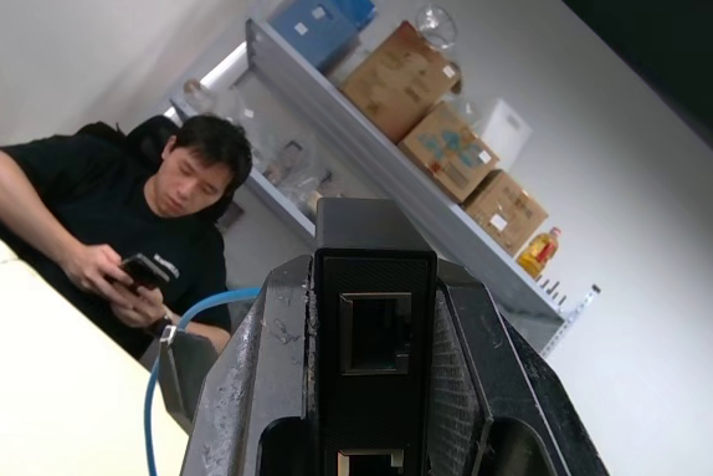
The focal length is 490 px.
will need to grip the box located at (502, 206), how wide is it
(Unit: m) -> 0.23 m
What's the depth of the box located at (502, 206) in this frame, in m? -> 1.61 m
